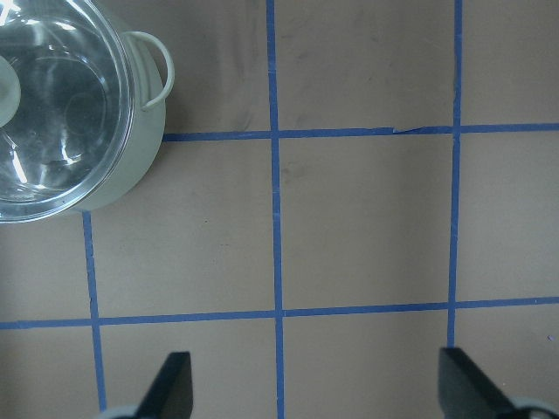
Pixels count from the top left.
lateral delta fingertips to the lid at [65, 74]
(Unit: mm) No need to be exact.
left by 257 mm

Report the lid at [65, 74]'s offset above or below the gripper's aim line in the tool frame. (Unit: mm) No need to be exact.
up by 182 mm

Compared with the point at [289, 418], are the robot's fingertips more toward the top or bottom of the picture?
top

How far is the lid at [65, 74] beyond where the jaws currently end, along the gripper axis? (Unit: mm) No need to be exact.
approx. 312 mm

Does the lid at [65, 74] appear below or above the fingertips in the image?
above

